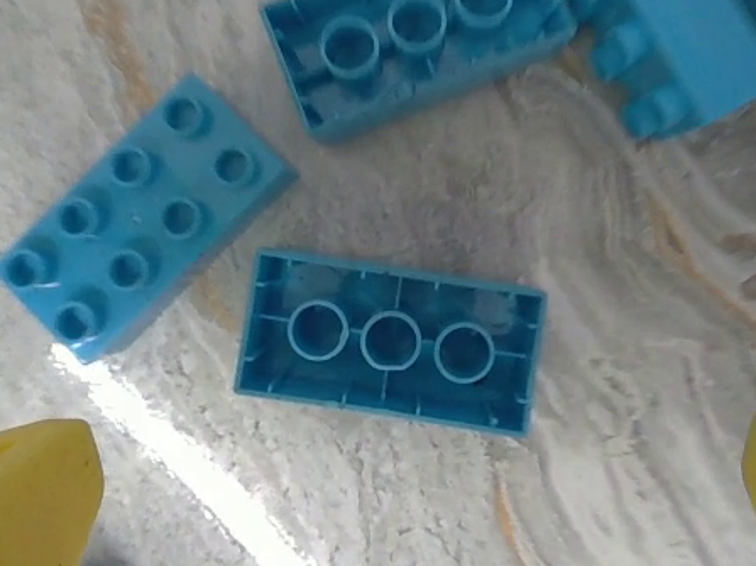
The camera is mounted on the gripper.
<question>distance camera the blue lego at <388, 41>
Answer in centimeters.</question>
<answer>Looks like 15.6 cm.</answer>
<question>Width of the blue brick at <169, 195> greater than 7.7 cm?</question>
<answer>Nope</answer>
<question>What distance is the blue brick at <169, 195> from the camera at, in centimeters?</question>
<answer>That's 14.8 cm.</answer>
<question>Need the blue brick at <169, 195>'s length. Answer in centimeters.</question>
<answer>Somewhere around 6.3 cm.</answer>
